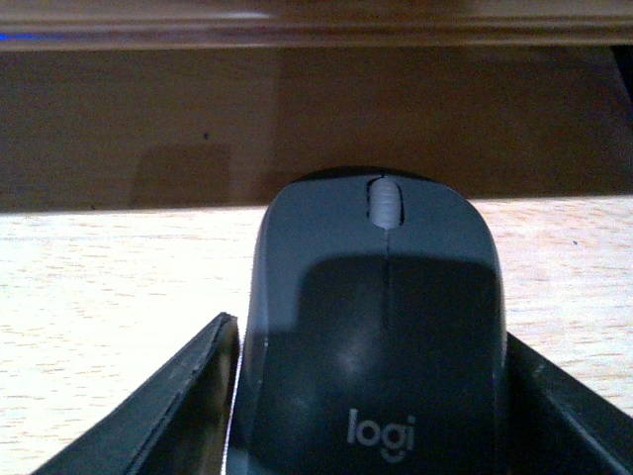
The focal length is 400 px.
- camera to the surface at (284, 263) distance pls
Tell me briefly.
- Approximately 87mm.
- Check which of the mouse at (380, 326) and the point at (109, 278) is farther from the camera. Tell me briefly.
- the point at (109, 278)
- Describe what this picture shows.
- A dark Logitech computer mouse is between dark ridged gripper fingers, above a pale wood-grained surface with a brown panel behind it.
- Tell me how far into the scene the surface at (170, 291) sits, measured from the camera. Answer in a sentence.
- The depth is 110mm.
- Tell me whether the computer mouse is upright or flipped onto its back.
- The mouse is upright, with its scroll wheel and buttons facing up.
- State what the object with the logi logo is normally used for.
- Moving a computer's cursor and clicking
